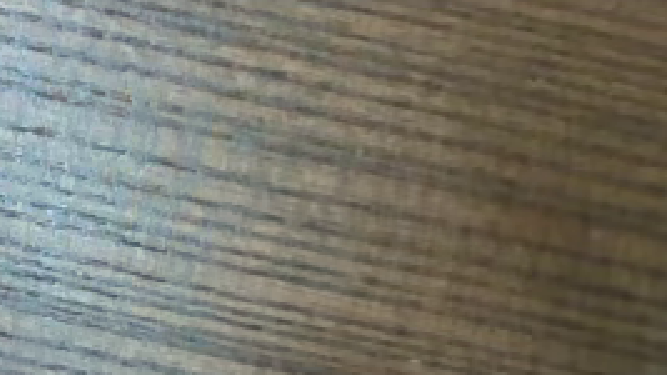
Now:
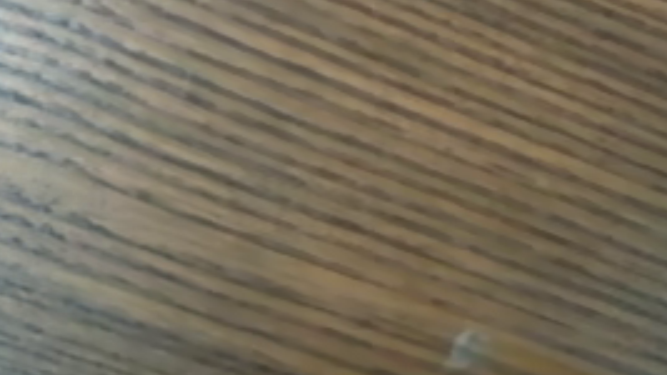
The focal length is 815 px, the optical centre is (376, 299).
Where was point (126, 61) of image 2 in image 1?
out of view
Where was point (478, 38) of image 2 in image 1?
out of view
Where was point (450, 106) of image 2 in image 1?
out of view
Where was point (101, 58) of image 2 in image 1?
out of view
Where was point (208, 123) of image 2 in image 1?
out of view
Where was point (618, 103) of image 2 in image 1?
out of view
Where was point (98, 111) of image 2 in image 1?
out of view
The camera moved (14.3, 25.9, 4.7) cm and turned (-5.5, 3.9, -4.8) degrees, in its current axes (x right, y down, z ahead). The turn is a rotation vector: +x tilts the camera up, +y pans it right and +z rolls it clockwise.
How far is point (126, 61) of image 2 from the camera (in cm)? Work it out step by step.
In image 1: out of view, so can't triangulate
Depth: about 10.5 cm
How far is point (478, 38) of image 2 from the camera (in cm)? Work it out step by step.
In image 1: out of view, so can't triangulate
Depth: about 10.7 cm
